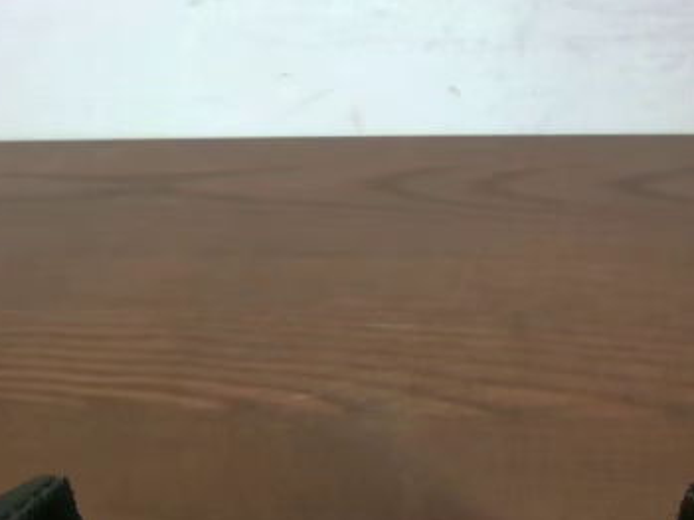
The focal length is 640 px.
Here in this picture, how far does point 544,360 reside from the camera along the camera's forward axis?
0.349 m

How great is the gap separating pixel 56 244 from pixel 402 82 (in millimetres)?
317

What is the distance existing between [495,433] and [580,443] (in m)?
0.040

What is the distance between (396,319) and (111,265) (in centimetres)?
21.2

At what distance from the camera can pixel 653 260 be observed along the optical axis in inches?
16.59

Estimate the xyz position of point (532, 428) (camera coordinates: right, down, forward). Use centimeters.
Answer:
(9.2, 8.3, 31.0)

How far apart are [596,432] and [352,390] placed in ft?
0.407

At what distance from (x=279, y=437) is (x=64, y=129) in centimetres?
46.2

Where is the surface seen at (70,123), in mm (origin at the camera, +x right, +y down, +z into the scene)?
(-269, -132, 639)

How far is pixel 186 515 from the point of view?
28.2cm

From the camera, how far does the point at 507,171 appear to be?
1.780 ft

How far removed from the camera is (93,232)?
19.81 inches

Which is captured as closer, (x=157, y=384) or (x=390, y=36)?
(x=157, y=384)

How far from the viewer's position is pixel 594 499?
27.3 cm

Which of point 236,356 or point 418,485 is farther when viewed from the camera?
point 236,356

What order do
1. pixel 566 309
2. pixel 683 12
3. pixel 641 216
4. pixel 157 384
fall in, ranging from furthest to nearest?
1. pixel 683 12
2. pixel 641 216
3. pixel 566 309
4. pixel 157 384

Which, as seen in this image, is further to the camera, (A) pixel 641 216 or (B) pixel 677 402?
(A) pixel 641 216

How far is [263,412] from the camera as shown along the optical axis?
1.086ft

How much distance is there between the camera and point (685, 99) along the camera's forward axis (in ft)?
1.830

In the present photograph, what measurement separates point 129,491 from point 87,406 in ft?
0.224

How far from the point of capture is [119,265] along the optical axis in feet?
1.509

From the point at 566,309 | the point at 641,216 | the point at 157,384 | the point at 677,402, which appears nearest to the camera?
the point at 677,402

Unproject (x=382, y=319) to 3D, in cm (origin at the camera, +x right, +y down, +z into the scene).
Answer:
(2.2, 3.6, 38.9)
